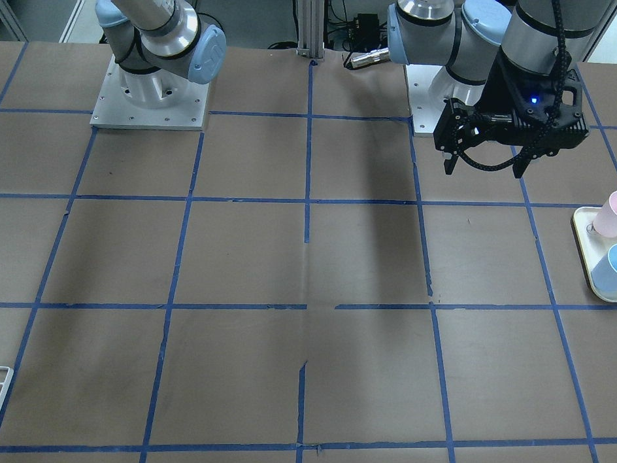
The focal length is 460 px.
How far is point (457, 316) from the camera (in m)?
0.858
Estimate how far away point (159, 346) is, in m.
0.800
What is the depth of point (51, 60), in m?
1.146
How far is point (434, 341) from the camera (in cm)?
83.1
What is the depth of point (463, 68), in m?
1.002
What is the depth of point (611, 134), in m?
1.103
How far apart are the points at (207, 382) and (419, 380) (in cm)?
36.5
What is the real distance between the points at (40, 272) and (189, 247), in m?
0.273
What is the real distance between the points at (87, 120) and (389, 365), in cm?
86.8
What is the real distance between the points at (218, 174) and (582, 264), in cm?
78.1
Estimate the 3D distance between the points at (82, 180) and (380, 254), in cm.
65.2
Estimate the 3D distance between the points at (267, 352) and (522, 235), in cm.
56.8
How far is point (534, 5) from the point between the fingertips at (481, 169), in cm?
23.0
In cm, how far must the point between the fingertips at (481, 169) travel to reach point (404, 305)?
34.4
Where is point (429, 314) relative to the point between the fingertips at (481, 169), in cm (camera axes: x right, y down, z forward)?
-2.0, 23.3, 25.8
